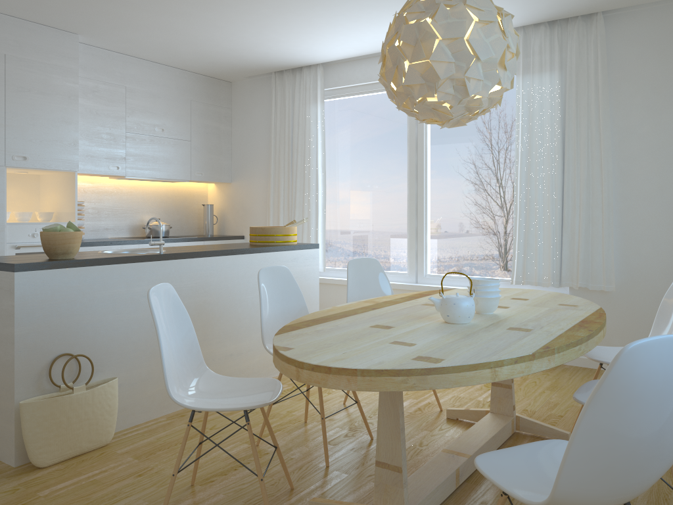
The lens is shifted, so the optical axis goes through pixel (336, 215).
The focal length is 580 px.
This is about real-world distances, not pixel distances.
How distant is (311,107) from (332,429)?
11.7ft

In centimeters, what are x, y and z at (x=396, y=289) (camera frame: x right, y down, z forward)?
(56, 69, 545)

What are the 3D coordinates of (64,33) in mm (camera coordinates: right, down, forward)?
(-2248, -1500, 4799)

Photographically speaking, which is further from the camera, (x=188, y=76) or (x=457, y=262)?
(x=188, y=76)

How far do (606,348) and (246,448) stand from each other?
77.1 inches

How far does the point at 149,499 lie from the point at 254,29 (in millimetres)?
3602

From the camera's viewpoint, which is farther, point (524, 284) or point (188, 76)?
point (188, 76)

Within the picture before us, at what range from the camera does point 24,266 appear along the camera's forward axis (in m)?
2.75

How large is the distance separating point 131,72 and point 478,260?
3.68 meters

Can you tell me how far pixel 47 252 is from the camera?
118 inches

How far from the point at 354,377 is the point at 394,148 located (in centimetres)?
405

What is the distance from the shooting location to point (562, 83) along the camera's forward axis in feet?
15.0

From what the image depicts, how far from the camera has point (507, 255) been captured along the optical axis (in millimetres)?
4952

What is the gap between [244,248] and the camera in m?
4.02

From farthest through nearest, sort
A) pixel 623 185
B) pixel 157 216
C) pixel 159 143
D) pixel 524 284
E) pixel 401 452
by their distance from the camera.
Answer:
1. pixel 157 216
2. pixel 159 143
3. pixel 524 284
4. pixel 623 185
5. pixel 401 452

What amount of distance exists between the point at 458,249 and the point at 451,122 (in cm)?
271

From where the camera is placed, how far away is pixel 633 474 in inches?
55.0

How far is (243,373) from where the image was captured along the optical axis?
397 centimetres

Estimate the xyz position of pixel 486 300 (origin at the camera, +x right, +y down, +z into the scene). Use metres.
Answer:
(0.67, 0.38, 2.61)

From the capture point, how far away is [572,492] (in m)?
1.35

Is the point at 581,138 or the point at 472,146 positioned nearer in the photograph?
the point at 581,138

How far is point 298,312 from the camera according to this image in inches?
127

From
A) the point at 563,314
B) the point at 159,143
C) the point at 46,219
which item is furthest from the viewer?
the point at 159,143
